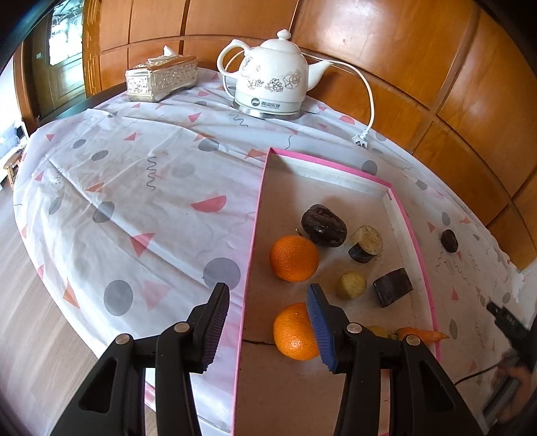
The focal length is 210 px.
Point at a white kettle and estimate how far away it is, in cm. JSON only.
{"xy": [272, 85], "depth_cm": 30.8}
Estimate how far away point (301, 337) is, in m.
0.113
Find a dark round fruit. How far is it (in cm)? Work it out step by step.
Location: (323, 225)
Edge pixels: (305, 212), (343, 243)
Apparent span = sqrt((343 - 305)^2 + (243 - 212)^2) = 49 px
Real span: about 4.5 cm
Depth = focal length * real span / apparent span = 210 * 4.5 / 49 = 19.3 cm
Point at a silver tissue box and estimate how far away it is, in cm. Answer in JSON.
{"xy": [161, 77], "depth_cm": 32.8}
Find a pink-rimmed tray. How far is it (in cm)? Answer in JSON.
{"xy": [336, 167], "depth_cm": 25.3}
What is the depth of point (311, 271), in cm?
15.3
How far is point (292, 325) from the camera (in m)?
0.118
